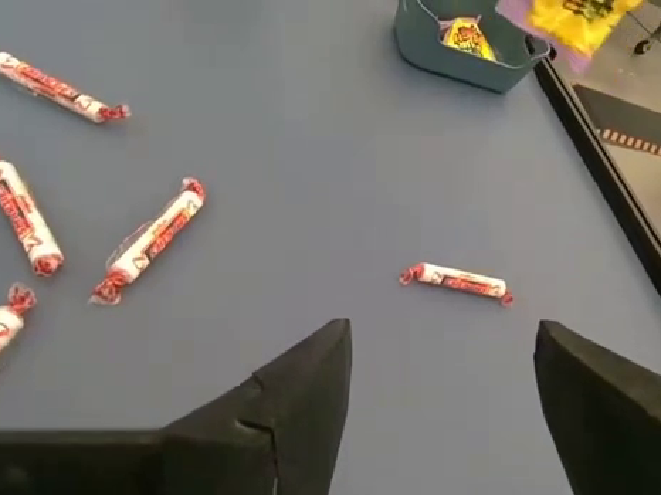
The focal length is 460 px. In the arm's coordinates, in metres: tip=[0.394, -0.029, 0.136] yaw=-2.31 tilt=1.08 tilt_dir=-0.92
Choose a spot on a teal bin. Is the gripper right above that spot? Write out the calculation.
Teal bin: at (468, 41)
Spot straight below the gripper: (321, 479)
Offset right in the picture ≈ 0.096 m
Offset up in the picture ≈ 0.420 m
Picture right, in the arm's axes = (cos(yaw), sin(yaw)) = (cos(-2.31), sin(-2.31)) = (-0.674, -0.739)
Picture up, in the arm's axes = (-sin(yaw), cos(yaw)) = (0.739, -0.674)
Move = offset right * picture right + offset up * picture up = 0.096 * (-0.674, -0.739) + 0.420 * (0.739, -0.674) = (0.246, -0.354) m
Goal = tip + move = (0.394, -0.029) + (0.246, -0.354) = (0.640, -0.383) m
Distance to move = sqrt(0.246^2 + (-0.354)^2) = 0.431 m
Lined up (within 0.02 m)? 0.431 >= 0.02, so no
